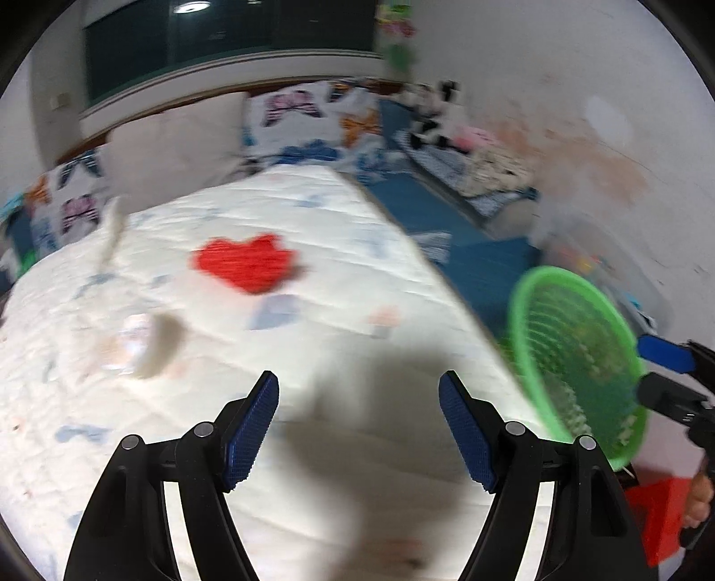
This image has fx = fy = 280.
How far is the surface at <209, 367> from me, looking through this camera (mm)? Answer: Looks like 192 mm.
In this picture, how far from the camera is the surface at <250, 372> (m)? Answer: Estimated at 0.19 m.
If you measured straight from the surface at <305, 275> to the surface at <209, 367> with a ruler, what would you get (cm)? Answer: I get 13 cm.
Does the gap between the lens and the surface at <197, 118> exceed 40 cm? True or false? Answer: True.
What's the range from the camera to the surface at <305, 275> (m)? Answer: 0.26 m or so.
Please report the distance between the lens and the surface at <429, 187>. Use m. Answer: Roughly 1.10 m.
